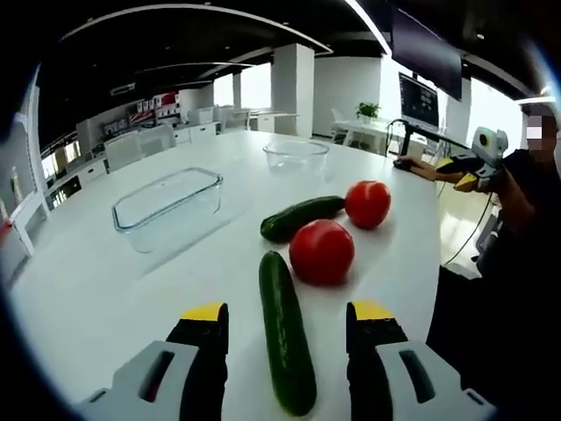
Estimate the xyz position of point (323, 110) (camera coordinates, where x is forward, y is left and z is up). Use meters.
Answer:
(4.317, -0.969, 2.760)

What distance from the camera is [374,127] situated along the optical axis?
1.959 meters

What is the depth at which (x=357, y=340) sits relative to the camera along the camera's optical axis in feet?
0.209

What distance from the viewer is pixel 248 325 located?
14.9 centimetres

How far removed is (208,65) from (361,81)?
4294mm

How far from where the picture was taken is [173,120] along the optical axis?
4626 mm

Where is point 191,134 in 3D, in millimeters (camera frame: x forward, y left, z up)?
(1980, 1203, 1007)

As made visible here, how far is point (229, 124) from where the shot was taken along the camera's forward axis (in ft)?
7.825

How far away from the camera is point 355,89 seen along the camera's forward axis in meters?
3.552

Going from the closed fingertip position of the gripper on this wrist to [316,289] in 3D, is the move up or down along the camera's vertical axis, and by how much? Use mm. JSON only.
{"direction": "down", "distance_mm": 30}

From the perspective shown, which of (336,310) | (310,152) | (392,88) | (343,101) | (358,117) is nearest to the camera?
(336,310)

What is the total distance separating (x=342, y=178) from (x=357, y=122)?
231.3 cm

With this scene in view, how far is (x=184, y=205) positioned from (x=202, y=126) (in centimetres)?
235.1

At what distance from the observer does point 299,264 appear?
18.4 centimetres

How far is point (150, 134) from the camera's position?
0.789m

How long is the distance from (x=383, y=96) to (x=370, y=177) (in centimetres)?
431.5

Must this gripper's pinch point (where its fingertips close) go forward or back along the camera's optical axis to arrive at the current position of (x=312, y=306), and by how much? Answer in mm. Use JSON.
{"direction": "forward", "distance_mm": 44}

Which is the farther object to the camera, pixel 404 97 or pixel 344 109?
pixel 344 109

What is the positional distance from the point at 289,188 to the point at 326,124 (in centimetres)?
480.5

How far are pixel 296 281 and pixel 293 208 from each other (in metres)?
0.109

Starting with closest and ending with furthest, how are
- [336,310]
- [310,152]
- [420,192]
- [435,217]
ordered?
[336,310], [435,217], [420,192], [310,152]

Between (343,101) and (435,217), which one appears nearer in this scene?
(435,217)

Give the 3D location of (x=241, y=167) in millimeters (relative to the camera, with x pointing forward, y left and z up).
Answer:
(497, 125, 129)

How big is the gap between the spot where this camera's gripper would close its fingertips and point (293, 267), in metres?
0.073

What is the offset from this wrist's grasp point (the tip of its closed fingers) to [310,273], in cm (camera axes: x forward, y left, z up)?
(5.4, -2.7, -0.8)

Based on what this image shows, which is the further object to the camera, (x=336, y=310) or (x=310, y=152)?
(x=310, y=152)

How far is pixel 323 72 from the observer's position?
12.335ft
